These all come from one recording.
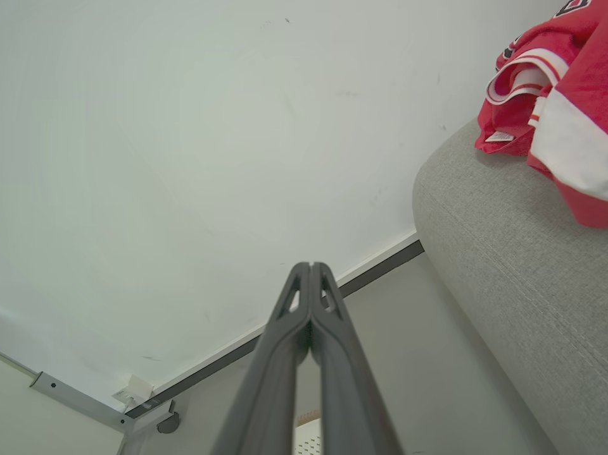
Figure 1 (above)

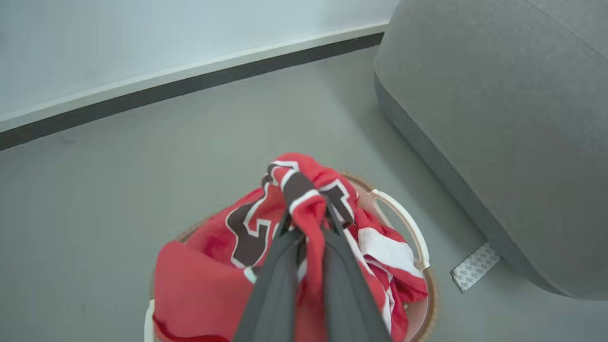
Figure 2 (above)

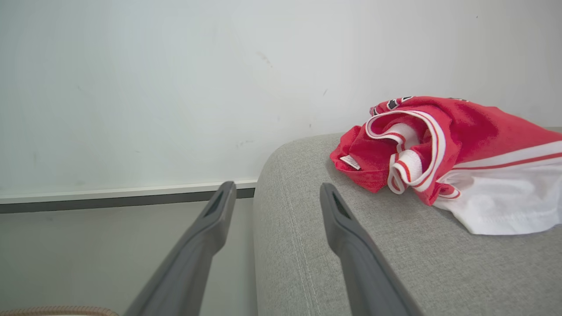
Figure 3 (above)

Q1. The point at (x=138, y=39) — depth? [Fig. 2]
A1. Roughly 41 cm

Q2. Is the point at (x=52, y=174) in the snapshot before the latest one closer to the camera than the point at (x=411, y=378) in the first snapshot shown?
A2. Yep

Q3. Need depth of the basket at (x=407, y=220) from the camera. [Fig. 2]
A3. Roughly 27 cm

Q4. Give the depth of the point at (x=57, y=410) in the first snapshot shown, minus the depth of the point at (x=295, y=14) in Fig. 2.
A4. 26 cm

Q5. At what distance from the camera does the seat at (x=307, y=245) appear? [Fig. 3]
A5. Roughly 20 cm

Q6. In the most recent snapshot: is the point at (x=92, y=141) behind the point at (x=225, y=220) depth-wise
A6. Yep

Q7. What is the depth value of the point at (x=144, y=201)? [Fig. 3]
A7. Roughly 67 cm

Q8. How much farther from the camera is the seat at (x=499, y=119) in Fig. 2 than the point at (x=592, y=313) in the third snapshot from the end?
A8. 13 cm

